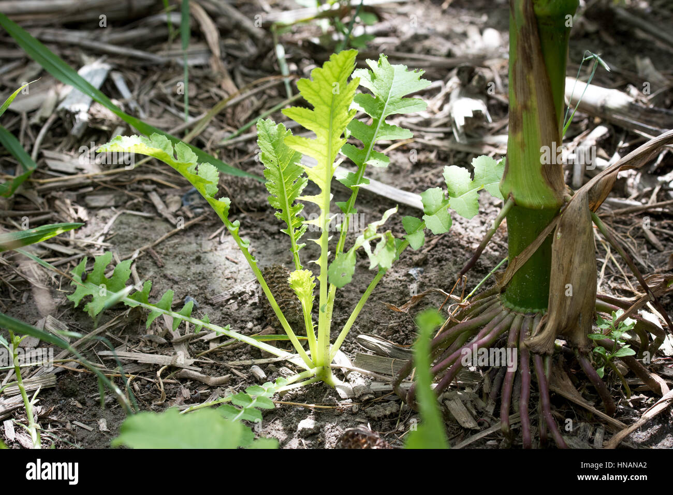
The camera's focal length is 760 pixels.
**For the narrow green grass leaf near (424, 390) and the wood chip near (152, 359), whose distance to the camera is larger? Format: JSON**
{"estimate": "wood chip"}

**Distance from camera to point (172, 113) minus distance to the small weed seedling near (287, 208): what is it (centimetres)? Round it. Format: JSON**
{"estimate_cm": 20}

**How far off is the dry corn husk near (570, 280) from whoever took this picture (centimetres)? Round it. Format: JSON**
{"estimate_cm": 38}

**Give me the range from the camera to the purple brace root near (509, 378). Answer in centimetres. Round it. Format: JSON**
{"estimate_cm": 38}

**Is point (342, 380) further away from the camera than point (168, 194)? Format: JSON**
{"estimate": false}

**For this image, determine the depth of point (89, 417). Answer in centimetres. Round it. Format: JSON**
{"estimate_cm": 41}

